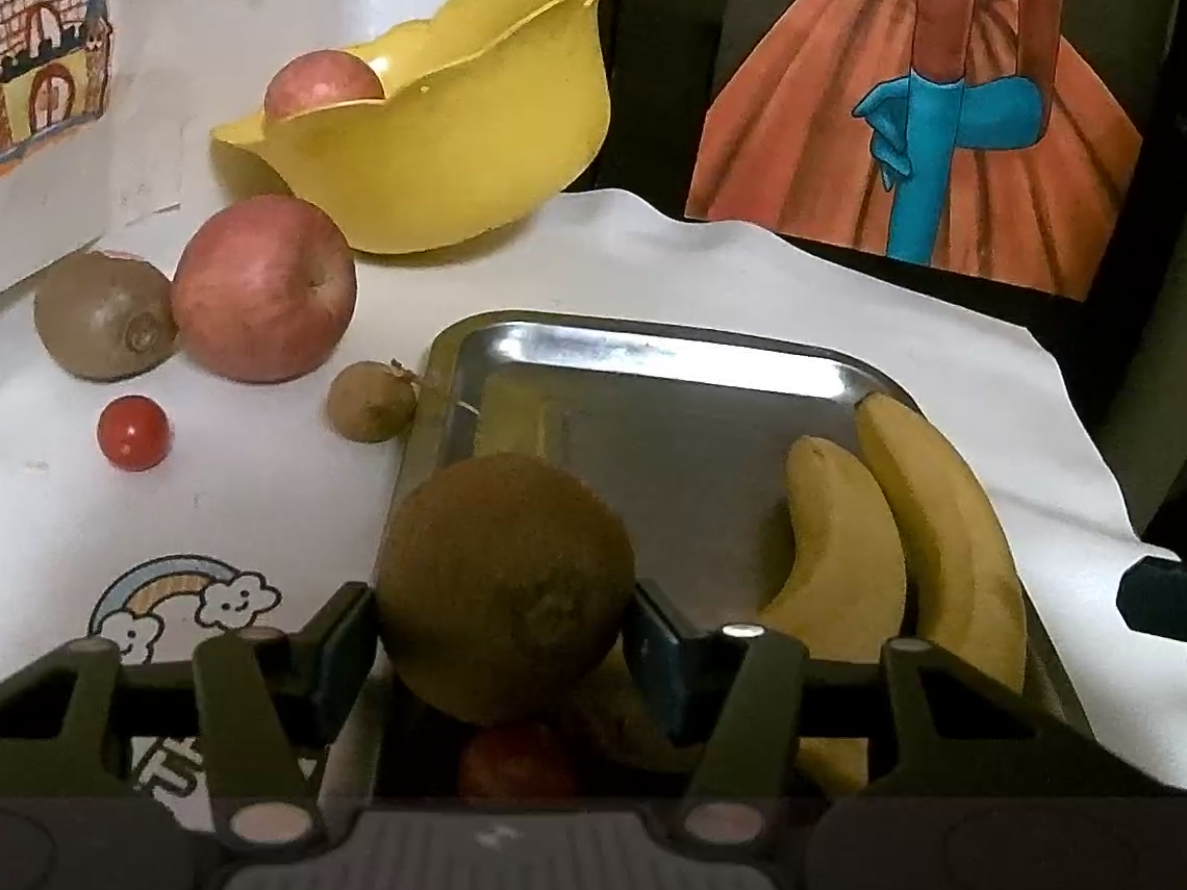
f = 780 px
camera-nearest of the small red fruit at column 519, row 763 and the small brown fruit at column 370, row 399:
small red fruit
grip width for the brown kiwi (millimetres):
52
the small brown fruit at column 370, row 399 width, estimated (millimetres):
32
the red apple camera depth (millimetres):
256
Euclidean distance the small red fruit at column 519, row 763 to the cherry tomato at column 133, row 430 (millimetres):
160
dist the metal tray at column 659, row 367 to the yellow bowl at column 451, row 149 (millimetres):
130
